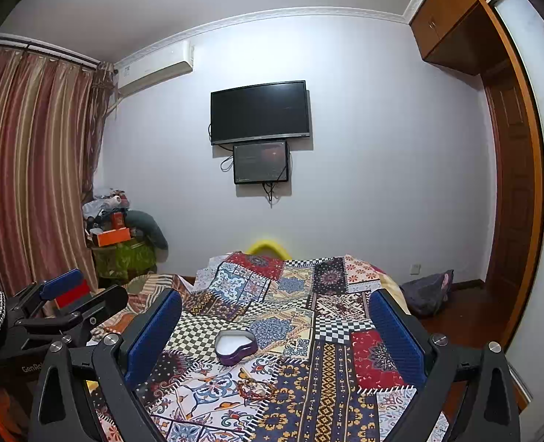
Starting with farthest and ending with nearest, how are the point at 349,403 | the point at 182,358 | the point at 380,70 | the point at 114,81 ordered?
the point at 114,81, the point at 380,70, the point at 182,358, the point at 349,403

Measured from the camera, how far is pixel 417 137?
1414 mm

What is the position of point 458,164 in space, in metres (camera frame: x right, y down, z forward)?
(1.536, -0.485, 1.371)

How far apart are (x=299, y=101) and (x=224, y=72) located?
2.302 ft

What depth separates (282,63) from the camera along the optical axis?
4.886ft

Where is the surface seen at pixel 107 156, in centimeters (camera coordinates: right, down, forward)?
(-171.7, -68.7, 186.4)

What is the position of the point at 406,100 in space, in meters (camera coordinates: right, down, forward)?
(1.057, -0.957, 1.376)

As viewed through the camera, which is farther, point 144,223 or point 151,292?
point 144,223

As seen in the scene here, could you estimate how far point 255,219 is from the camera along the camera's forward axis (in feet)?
5.658

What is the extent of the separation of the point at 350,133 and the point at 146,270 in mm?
1982

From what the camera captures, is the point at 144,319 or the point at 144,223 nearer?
the point at 144,319

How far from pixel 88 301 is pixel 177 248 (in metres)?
1.915

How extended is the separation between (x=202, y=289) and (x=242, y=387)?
54.4cm

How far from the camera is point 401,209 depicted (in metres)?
1.529

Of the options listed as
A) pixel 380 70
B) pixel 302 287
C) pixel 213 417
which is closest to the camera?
pixel 213 417

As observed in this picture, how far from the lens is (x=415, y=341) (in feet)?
0.231

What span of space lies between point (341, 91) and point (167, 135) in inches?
57.77

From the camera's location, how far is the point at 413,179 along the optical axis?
147.4 centimetres

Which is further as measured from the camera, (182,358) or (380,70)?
(380,70)

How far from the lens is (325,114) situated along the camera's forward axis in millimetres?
1512

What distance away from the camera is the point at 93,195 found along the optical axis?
1.764 m

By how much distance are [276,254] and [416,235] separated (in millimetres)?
1132

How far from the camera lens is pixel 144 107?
5.657ft
